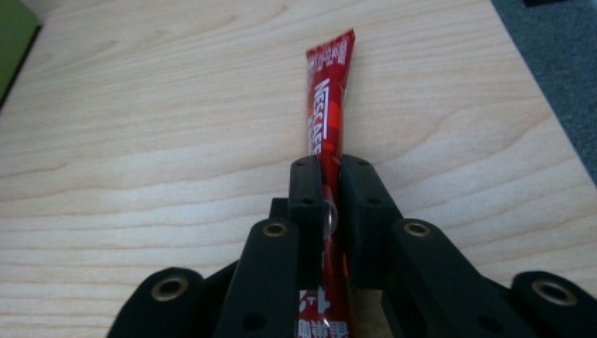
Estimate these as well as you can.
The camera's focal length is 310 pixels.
distance from camera to point x=19, y=152 in m?
approximately 0.169 m

What's the z-distance of point x=394, y=286 from the camera in m?
approximately 0.072 m

Need depth of the red stick sachet from the camera. Measure in m.
approximately 0.112 m

